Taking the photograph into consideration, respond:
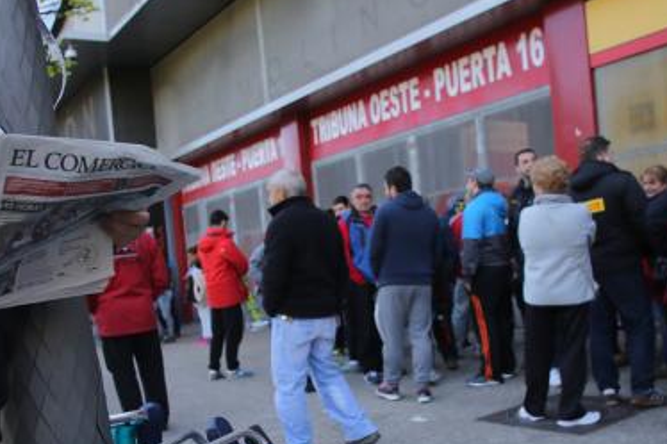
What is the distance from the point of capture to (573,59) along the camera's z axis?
900 centimetres

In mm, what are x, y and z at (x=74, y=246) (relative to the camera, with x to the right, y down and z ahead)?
(-604, 61, 1741)

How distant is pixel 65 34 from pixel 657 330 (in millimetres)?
13739

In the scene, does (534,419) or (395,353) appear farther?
(395,353)

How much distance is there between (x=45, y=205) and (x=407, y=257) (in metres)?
5.26

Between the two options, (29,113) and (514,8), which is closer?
(29,113)

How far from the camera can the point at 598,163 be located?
595 cm

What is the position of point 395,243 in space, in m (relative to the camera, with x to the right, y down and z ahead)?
(0.53, 0.20, 6.52)

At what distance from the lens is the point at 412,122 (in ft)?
38.6

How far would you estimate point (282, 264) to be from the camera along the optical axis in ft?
16.1

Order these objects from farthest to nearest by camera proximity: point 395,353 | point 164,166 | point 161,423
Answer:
point 395,353
point 161,423
point 164,166

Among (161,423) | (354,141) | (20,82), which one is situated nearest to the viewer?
(20,82)

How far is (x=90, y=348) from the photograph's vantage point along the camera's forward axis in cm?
211

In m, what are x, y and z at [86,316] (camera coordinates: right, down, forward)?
(-0.71, 0.28, 2.14)

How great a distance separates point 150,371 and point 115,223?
4759 millimetres

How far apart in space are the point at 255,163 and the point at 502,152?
6.94 metres

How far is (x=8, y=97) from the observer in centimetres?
208

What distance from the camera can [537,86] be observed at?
9.65m

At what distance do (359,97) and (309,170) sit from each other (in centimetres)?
191

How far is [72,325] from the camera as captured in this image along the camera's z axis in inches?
80.9

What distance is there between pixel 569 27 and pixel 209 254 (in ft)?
16.1

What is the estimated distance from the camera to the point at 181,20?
16.2 metres
